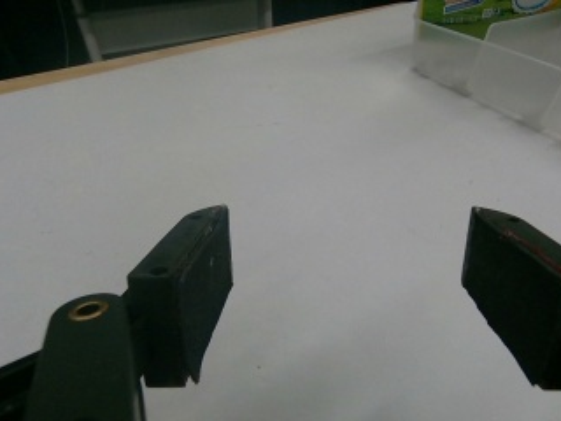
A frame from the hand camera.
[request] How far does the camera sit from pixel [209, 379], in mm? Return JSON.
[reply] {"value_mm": 159}
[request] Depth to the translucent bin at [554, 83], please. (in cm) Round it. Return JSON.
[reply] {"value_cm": 27}
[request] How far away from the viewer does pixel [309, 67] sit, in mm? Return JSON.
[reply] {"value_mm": 396}
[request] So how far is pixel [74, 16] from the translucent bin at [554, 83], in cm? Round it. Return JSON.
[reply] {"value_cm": 157}
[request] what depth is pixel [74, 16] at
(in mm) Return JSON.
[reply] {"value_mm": 1389}
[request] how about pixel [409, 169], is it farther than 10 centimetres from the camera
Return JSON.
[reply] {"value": true}
